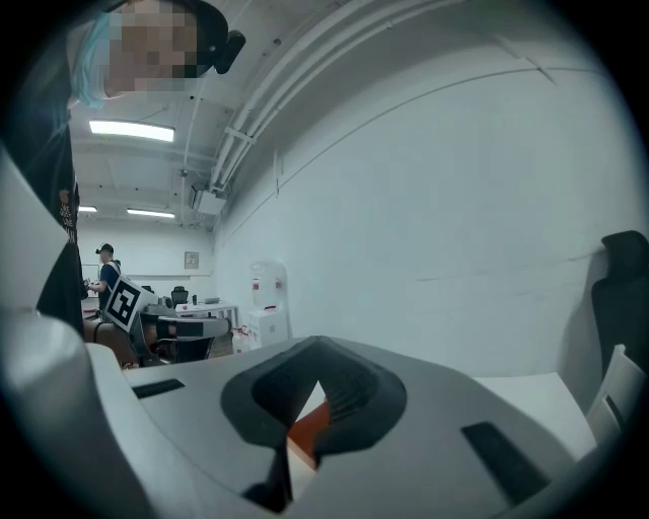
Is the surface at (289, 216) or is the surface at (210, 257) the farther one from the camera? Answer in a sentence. My answer is the surface at (210, 257).
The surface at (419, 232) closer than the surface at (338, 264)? Yes.
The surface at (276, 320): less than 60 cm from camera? No.
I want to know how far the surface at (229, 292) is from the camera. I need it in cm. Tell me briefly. Depth: 285 cm.
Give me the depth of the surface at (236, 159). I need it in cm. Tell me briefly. Approximately 169 cm.
